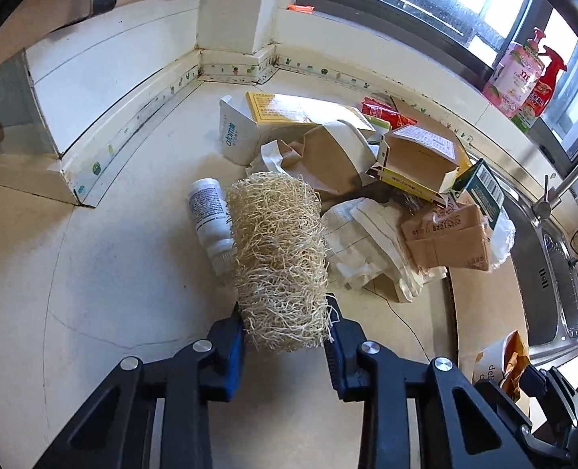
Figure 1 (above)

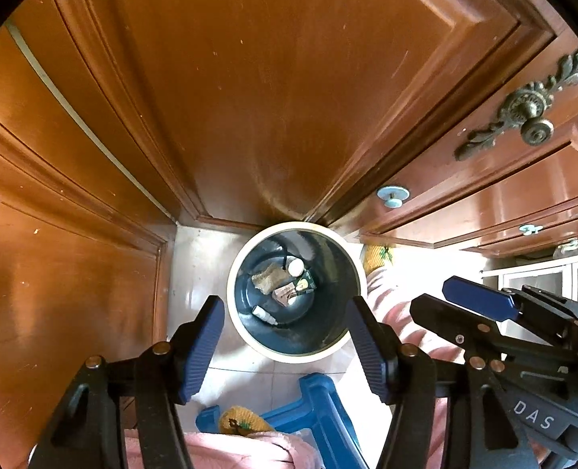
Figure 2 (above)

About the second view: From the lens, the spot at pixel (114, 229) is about 268 millimetres away.
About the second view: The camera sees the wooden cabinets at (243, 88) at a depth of 139 millimetres.
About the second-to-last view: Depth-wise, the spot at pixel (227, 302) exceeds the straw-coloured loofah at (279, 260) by 47 millimetres.
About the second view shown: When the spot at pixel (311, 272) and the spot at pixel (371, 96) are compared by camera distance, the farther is the spot at pixel (311, 272).
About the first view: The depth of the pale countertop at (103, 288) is 125 millimetres.
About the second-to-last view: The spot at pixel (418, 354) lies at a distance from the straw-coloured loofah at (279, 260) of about 137 millimetres.
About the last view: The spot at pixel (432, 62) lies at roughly 91 millimetres from the camera.
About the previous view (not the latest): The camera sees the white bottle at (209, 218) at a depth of 143 millimetres.
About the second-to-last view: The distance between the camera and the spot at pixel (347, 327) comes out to 92 millimetres.
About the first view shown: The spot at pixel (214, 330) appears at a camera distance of 88 millimetres.
